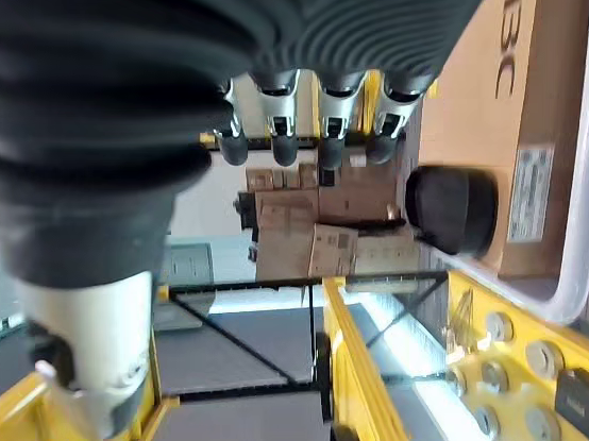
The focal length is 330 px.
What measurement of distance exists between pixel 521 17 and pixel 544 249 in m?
0.282

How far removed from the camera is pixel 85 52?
0.154ft

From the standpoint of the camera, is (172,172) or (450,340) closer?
(172,172)

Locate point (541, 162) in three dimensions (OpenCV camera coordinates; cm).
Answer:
(29.9, -7.0, 40.6)

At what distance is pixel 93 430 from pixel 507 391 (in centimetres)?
102.4

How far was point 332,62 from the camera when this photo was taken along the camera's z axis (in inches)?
3.29

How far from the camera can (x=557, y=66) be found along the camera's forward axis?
0.377 m

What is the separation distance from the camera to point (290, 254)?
190.6 cm

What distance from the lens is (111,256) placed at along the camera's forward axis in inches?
2.36

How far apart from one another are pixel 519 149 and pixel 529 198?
64mm

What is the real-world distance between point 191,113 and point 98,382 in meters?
0.057

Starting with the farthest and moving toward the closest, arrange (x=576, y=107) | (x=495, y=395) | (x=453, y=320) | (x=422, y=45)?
1. (x=453, y=320)
2. (x=495, y=395)
3. (x=576, y=107)
4. (x=422, y=45)

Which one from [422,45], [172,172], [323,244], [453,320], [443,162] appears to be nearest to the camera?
[172,172]

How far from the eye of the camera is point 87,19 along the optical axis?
0.147 ft

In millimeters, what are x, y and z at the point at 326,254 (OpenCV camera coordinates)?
(178, 187, 1803)

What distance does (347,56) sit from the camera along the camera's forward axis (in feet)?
0.273

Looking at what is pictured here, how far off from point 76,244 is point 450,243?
536mm

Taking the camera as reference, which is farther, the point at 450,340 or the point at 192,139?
the point at 450,340

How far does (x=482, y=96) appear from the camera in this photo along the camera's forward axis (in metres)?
0.469

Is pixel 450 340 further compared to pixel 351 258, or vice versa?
pixel 351 258

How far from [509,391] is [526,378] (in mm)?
83

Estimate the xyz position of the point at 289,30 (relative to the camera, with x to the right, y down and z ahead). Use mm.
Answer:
(-1, -38, 68)

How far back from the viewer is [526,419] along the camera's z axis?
752mm
